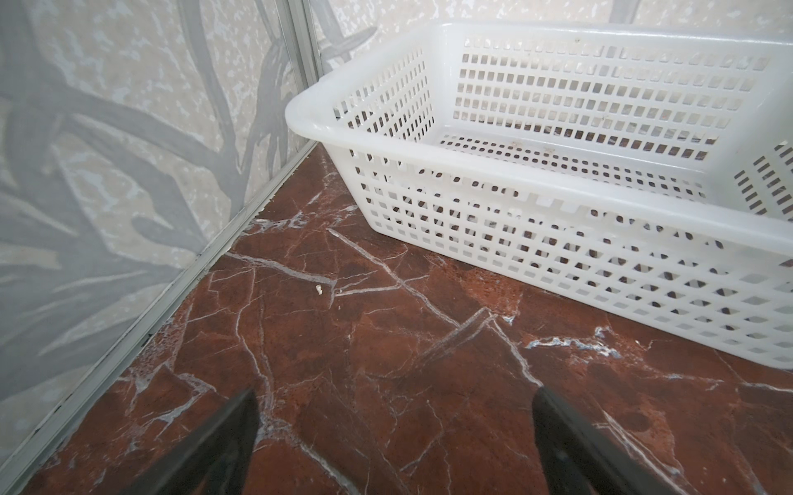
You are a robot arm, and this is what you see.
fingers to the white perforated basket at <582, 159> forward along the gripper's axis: 9 in.
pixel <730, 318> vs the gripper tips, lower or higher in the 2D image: Higher.
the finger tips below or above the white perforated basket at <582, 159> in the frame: Below.
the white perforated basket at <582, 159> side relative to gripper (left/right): Right.
